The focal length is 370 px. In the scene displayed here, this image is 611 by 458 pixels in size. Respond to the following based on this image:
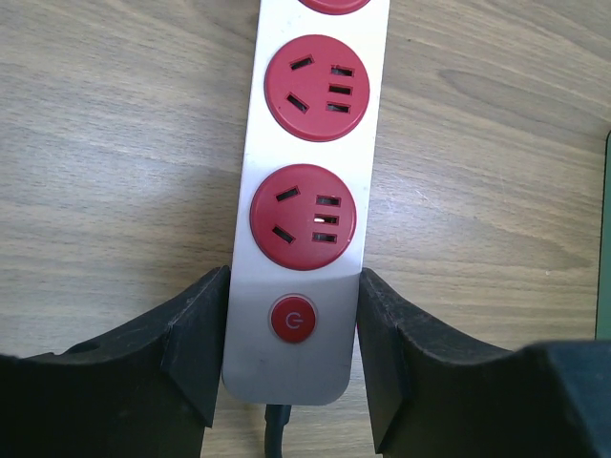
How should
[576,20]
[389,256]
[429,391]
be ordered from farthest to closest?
[576,20] > [389,256] > [429,391]

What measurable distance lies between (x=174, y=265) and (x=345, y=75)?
0.10 metres

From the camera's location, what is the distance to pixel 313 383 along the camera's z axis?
0.13 metres

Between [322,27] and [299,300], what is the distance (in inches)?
3.72

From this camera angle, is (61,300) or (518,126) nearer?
(61,300)

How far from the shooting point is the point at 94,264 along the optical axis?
0.14 metres

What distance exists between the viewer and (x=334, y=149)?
0.427 feet

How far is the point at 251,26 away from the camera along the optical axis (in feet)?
0.51

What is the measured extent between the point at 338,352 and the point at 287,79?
95mm

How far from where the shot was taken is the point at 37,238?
0.14m

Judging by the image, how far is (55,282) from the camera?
14.1cm

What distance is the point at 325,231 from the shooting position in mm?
128

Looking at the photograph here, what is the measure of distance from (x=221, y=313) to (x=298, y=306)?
0.088ft

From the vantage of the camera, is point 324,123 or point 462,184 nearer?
point 324,123

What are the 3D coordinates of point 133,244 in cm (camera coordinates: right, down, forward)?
(-7.0, 0.4, 14.8)

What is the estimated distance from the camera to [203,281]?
0.12m

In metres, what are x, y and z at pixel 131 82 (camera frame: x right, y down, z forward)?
(-0.069, -0.059, 0.143)
